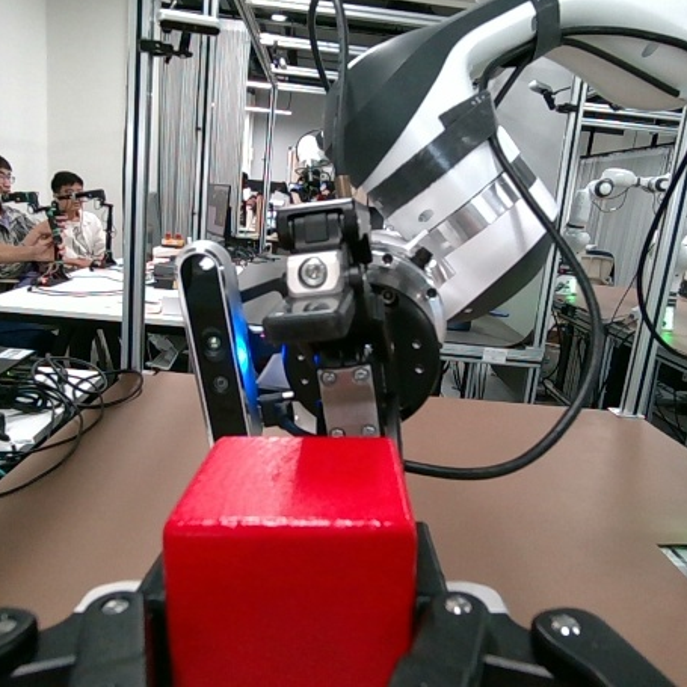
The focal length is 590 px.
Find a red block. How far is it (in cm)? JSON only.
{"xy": [292, 536], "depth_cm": 10.6}
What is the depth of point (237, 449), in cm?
14.0
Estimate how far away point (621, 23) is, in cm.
38.2
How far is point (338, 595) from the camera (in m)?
0.11
